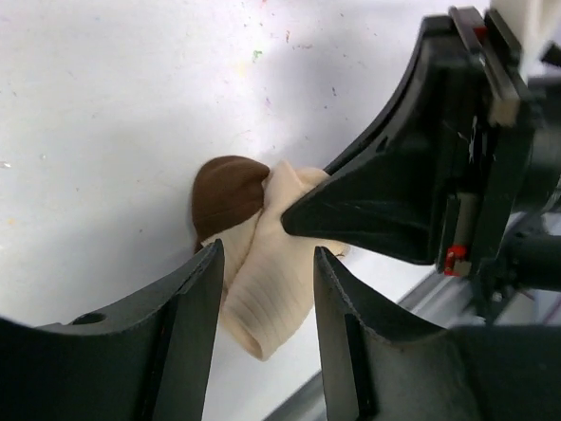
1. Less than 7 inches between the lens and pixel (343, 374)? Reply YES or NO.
YES
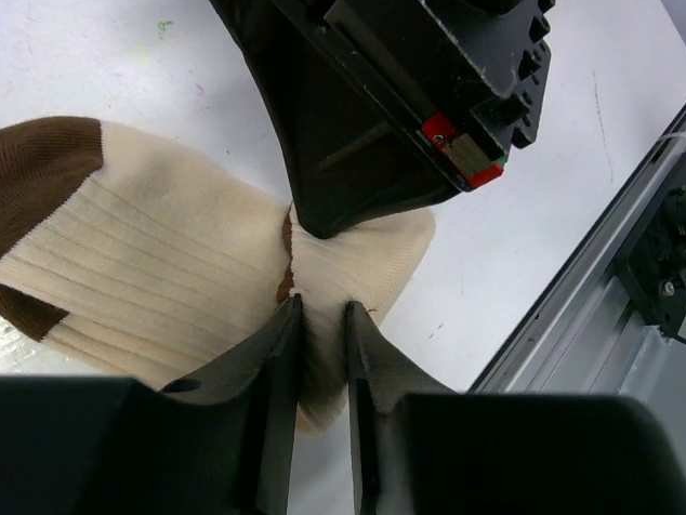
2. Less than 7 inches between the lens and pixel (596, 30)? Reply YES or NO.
NO
